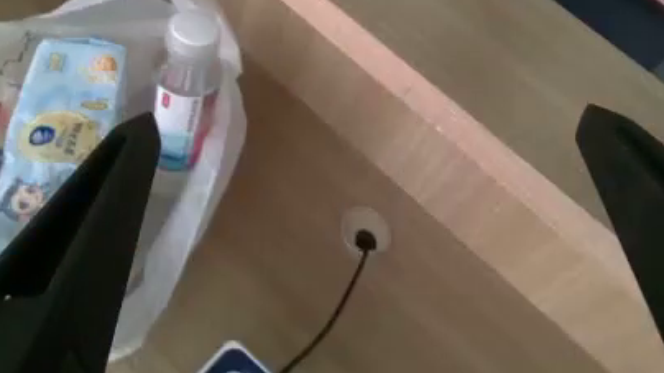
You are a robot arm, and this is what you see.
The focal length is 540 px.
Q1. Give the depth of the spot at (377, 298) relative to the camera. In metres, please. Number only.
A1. 0.580

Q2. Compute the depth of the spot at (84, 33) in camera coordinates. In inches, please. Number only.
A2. 19.1

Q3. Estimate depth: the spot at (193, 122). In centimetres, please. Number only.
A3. 45.2

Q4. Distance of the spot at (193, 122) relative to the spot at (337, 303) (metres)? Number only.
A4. 0.240

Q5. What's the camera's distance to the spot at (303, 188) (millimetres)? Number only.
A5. 628

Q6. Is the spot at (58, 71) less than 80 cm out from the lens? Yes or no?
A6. yes

